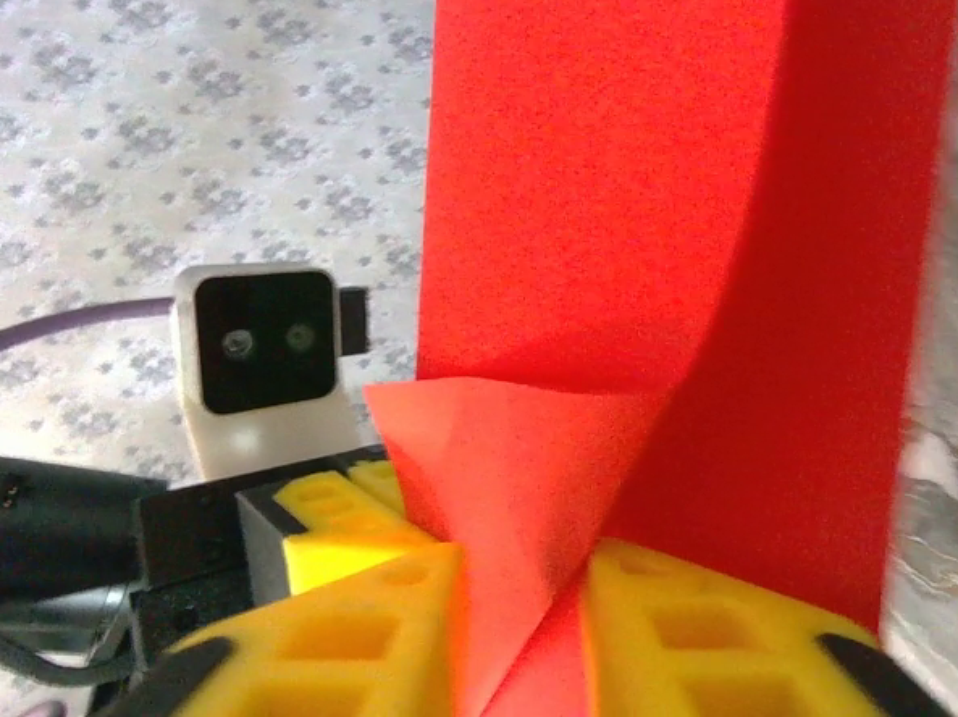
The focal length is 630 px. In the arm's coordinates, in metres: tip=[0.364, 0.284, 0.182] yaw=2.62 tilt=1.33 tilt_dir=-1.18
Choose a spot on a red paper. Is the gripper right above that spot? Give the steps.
Red paper: pixel (511, 470)
Going straight down, the gripper lands at: (548, 567)
Offset right in the picture ~ -0.001 m
Offset up in the picture ~ 0.014 m
Picture right, in the arm's axes = (cos(yaw), sin(yaw)) = (cos(2.62), sin(2.62)) = (-0.867, 0.498)
Picture up, in the arm's axes = (-sin(yaw), cos(yaw)) = (-0.498, -0.867)
Move = offset right * picture right + offset up * picture up = -0.001 * (-0.867, 0.498) + 0.014 * (-0.498, -0.867) = (-0.006, -0.013) m
New position = tip + move = (0.364, 0.284) + (-0.006, -0.013) = (0.358, 0.271) m
Length of the move = sqrt((-0.006)**2 + (-0.013)**2) = 0.014 m
Lined up (within 0.02 m)? 0.014 < 0.02, so yes
